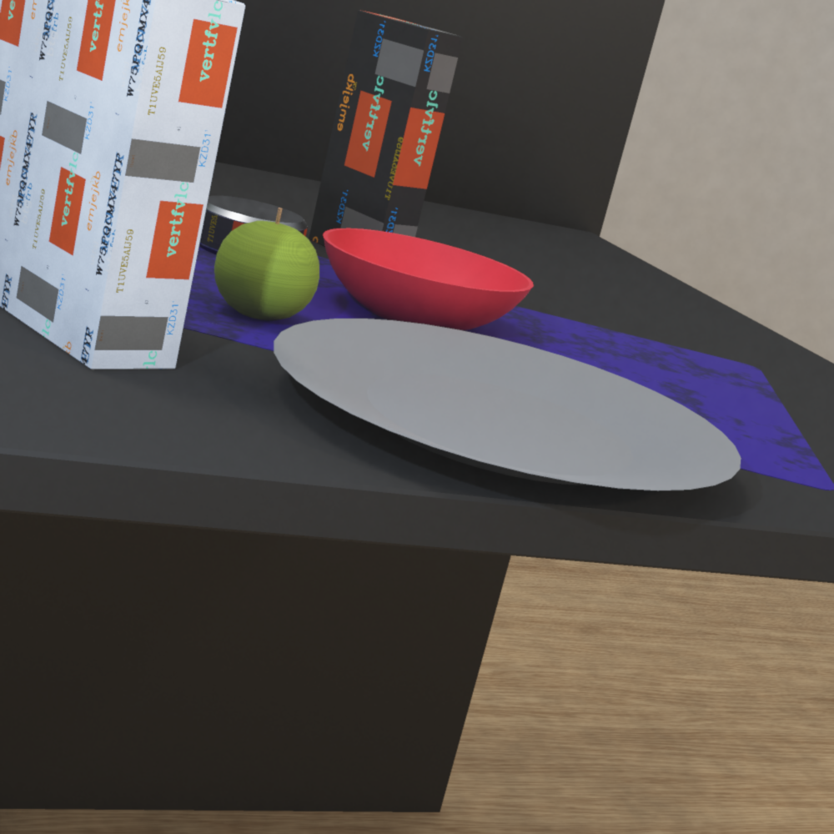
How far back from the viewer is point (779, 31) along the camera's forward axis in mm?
4365

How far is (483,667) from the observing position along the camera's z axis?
7.754ft

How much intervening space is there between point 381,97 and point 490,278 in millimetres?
190

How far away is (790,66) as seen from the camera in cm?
440.0

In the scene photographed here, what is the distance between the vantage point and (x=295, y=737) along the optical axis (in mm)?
1794

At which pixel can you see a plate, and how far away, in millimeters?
(506, 405), 826 millimeters

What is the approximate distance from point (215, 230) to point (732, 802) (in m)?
1.450

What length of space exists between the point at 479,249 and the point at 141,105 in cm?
70.9

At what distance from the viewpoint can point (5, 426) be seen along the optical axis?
24.23 inches

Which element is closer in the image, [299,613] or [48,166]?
[48,166]

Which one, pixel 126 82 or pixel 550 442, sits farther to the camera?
pixel 550 442

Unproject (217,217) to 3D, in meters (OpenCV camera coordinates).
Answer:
(-0.150, -0.150, 1.043)

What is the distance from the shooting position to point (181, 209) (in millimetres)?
718

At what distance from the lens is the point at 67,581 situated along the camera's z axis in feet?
5.305

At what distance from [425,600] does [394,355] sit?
0.969 metres

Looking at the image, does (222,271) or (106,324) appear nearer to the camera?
(106,324)

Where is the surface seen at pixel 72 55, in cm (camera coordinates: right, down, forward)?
(-17.8, -18.7, 72.0)

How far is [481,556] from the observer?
178.7 cm
